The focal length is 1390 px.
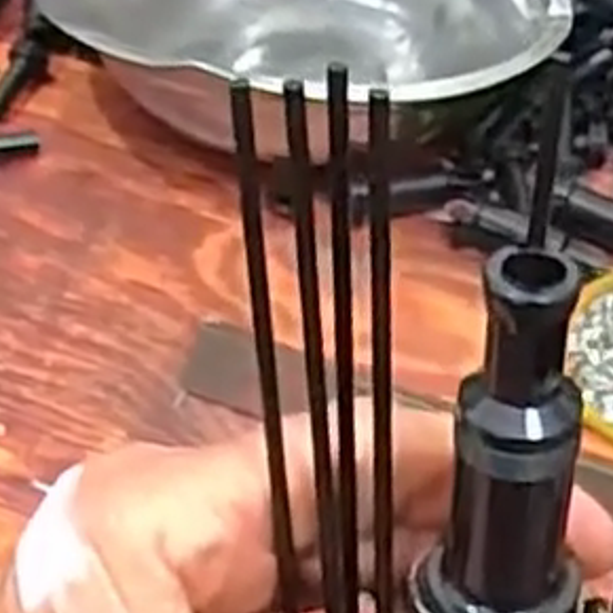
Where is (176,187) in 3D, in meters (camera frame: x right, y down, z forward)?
(-0.056, -0.052, 0.606)

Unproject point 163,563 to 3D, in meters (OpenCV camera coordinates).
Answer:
(-0.022, 0.040, 0.220)

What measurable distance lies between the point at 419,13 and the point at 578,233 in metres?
0.155

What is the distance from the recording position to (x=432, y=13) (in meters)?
0.664

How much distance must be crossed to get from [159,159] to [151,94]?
1.12 inches

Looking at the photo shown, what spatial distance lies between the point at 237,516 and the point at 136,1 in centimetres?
44.9

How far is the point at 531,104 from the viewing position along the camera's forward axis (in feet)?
1.996

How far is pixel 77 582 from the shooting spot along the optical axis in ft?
0.723

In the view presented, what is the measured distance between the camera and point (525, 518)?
0.674 ft

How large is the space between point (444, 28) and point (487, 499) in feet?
1.602

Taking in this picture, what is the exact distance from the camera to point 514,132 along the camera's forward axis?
0.603 metres

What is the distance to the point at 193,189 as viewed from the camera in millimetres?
606

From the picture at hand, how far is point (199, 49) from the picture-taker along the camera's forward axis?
65.3 cm

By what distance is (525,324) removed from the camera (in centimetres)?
18.7

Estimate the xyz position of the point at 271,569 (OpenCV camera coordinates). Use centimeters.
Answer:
(-0.6, 4.3, 23.0)

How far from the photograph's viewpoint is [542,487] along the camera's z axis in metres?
0.203
